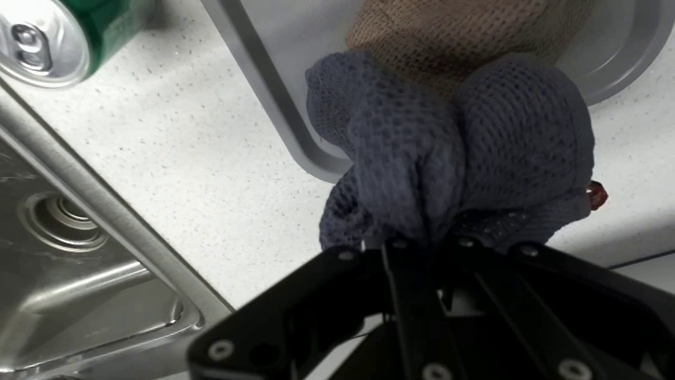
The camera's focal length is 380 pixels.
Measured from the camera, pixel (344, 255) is 5 inches away.
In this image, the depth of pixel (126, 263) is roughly 23 inches.
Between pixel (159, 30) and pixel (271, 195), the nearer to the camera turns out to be pixel (159, 30).
